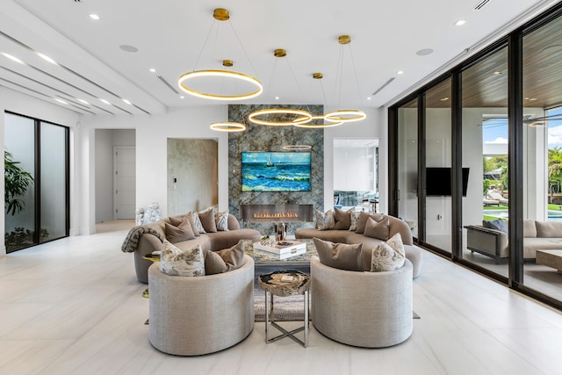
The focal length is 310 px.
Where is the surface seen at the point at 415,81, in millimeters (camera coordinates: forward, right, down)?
(6293, 2706, -2133)

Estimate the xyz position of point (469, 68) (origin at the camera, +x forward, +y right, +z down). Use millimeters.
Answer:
(5031, 3023, -1903)

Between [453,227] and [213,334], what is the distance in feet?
15.0

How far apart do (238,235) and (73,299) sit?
2686mm

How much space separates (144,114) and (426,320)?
312 inches

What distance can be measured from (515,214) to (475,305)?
136 cm

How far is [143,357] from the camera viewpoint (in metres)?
2.48

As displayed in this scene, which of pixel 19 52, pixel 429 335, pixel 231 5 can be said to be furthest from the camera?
pixel 19 52

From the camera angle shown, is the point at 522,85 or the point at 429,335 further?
the point at 522,85

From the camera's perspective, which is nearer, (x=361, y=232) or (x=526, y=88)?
(x=526, y=88)

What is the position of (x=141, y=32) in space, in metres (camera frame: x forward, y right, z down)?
(4.14, -1.84, -2.06)

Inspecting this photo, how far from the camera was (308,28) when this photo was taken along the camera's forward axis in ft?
13.3

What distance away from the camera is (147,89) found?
6676mm

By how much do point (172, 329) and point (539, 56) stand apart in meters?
4.93

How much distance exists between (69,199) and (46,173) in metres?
1.00

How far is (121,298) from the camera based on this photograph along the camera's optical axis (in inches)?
149

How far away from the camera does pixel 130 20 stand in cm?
384

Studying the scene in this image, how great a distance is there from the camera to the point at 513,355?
2496mm

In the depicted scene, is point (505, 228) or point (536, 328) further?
point (505, 228)

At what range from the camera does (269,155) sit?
27.2 feet

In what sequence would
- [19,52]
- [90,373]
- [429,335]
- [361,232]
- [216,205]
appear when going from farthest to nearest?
[216,205], [361,232], [19,52], [429,335], [90,373]

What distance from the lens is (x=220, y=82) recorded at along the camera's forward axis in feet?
20.5

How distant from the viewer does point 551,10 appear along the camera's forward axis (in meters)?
3.47
